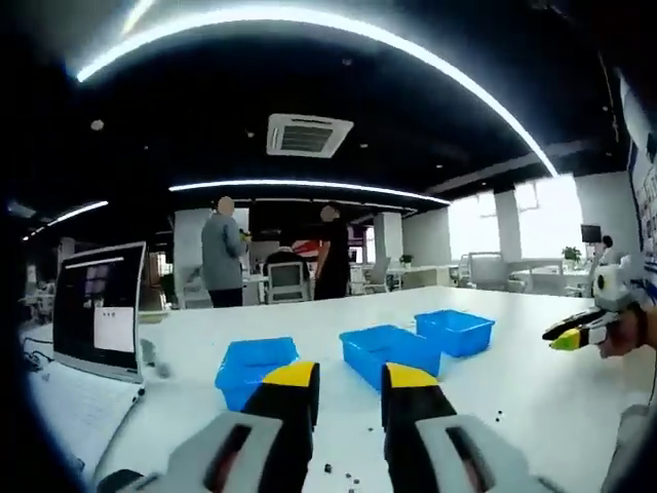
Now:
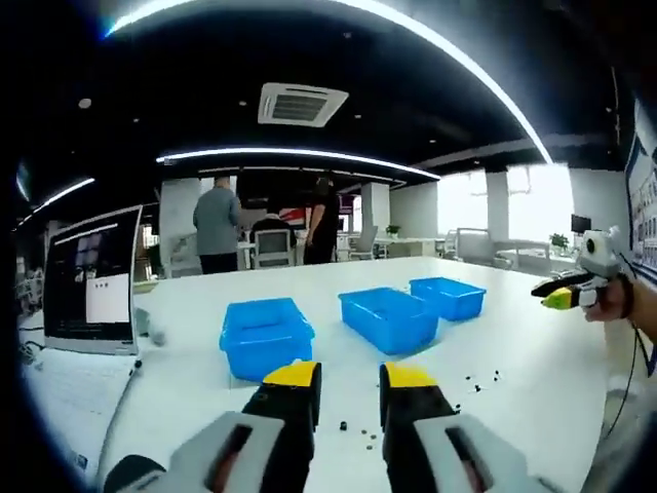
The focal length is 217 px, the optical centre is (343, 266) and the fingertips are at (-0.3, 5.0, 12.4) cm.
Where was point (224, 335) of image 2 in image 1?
[221, 373]
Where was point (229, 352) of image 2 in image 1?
[225, 391]
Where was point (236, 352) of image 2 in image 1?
[229, 391]
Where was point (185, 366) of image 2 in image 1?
[186, 398]
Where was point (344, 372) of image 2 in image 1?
[343, 414]
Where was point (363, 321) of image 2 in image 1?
[363, 362]
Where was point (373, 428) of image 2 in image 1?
[359, 472]
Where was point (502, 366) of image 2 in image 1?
[507, 404]
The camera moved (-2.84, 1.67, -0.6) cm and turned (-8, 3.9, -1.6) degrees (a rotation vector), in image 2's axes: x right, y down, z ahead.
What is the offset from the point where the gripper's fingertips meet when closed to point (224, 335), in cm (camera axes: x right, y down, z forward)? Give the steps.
In image 1: (221, 373)
Lens distortion: too large to triangulate
Estimated depth ≈ 23.5 cm
Right of the camera ≈ -15.1 cm
Down from the camera ≈ 8.7 cm
Offset = (right, down, depth) - fingertips = (-15.1, 8.7, 23.5) - (-0.3, 5.0, 12.4) = (-14.8, 3.7, 11.1) cm
Between the fingers? no
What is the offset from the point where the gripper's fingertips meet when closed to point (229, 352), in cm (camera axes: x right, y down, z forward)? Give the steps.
In image 1: (225, 391)
Lens distortion: too large to triangulate
Estimated depth ≈ 21.7 cm
Right of the camera ≈ -13.5 cm
Down from the camera ≈ 10.2 cm
Offset = (right, down, depth) - fingertips = (-13.5, 10.2, 21.7) - (-0.3, 5.0, 12.4) = (-13.2, 5.2, 9.3) cm
Between the fingers? no
